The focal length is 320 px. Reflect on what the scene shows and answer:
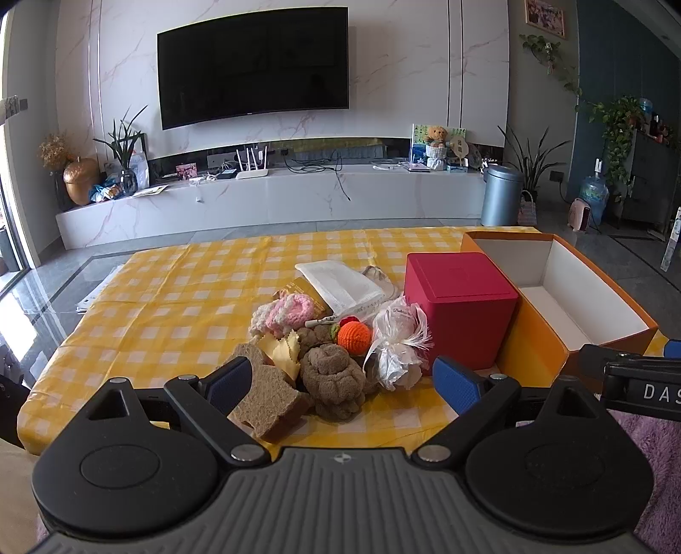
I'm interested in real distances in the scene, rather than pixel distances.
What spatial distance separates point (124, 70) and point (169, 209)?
1132mm

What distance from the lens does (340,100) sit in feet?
5.53

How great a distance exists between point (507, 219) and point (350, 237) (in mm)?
1490

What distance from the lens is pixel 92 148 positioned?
1660mm

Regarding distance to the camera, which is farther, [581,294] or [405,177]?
[405,177]

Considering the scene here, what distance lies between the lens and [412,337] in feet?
1.17

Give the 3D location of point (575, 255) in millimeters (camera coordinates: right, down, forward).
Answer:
(411, -54, 454)

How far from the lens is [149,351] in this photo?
0.42 meters

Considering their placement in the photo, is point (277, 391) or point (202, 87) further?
point (202, 87)

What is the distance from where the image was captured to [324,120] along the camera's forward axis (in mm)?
1832

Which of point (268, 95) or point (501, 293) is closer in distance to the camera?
point (501, 293)

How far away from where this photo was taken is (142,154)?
1750mm

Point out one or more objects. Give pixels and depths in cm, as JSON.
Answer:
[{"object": "brown knotted plush", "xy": [334, 382], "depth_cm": 32.9}, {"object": "orange crocheted ball", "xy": [353, 337], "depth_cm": 38.0}, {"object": "white pouch", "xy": [341, 284], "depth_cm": 47.2}, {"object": "brown bread-slice sponge", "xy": [268, 401], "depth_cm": 31.3}, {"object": "low white cabinet", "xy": [277, 192], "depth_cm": 181.1}, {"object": "yellow checked tablecloth", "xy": [179, 298], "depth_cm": 54.3}]

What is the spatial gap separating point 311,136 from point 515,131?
1498mm

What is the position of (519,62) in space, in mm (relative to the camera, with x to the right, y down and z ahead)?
(1297, -1640, 1640)

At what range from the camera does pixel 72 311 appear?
1.19 m

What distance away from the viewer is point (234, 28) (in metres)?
1.36

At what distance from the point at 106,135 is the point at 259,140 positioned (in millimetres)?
1213
